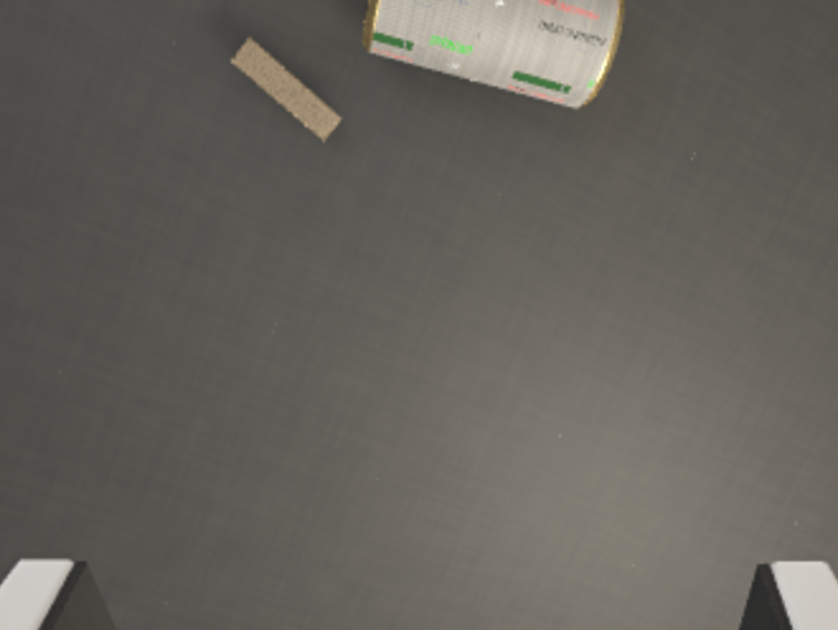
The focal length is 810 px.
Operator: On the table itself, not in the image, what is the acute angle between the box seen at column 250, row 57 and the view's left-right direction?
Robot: 40°.
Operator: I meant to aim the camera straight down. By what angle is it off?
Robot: 13°.
